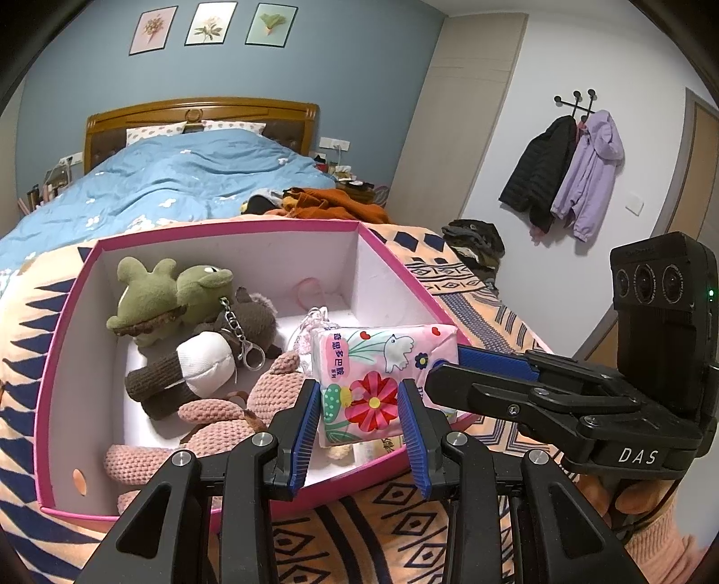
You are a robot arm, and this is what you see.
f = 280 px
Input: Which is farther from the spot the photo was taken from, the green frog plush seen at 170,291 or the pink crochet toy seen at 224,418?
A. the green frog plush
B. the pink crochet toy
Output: A
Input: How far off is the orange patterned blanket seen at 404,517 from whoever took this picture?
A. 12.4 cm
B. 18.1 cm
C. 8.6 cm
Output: B
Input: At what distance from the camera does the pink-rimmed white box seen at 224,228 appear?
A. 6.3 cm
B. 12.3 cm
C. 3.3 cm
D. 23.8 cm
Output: D
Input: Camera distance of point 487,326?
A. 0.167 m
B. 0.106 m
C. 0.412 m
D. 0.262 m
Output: C
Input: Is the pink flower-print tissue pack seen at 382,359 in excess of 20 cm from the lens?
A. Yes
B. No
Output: B
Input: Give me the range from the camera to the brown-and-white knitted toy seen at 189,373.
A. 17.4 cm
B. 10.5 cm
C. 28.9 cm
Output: A
